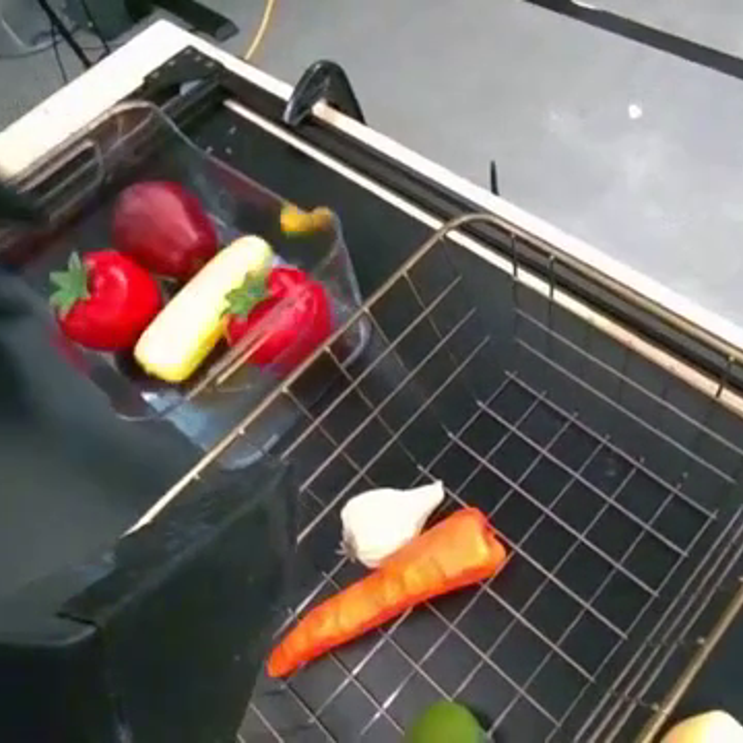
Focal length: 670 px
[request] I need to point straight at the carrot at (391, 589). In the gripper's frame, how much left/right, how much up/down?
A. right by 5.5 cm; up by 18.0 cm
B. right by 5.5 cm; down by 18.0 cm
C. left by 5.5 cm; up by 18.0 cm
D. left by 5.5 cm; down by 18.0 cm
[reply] D
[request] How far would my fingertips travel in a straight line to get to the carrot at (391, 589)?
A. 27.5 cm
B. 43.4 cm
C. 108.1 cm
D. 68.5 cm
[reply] A
